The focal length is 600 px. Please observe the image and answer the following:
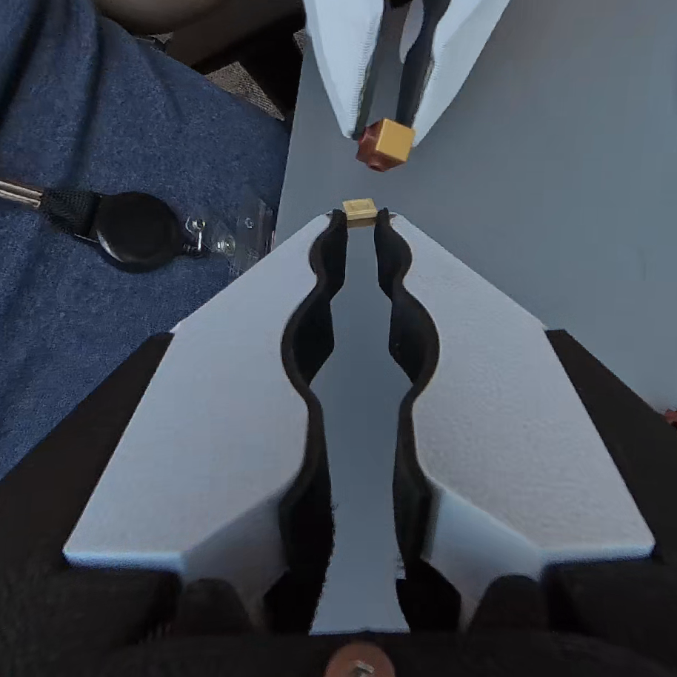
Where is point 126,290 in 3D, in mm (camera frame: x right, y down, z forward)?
(-81, -21, 235)

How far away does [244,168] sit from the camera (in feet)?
0.918

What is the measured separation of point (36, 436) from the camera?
0.229 m

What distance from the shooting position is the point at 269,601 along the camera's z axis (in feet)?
0.684

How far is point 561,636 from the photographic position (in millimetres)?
56

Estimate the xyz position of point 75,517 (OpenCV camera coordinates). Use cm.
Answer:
(-2.9, 1.9, 7.2)

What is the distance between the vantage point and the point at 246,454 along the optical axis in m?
0.078

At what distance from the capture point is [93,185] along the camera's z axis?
23.9 cm

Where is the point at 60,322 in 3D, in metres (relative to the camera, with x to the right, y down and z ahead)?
(-0.101, -0.008, 0.226)

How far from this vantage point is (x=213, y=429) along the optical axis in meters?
0.082

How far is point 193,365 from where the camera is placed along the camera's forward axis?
0.299 ft

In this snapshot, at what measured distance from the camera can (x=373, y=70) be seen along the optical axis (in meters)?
0.130
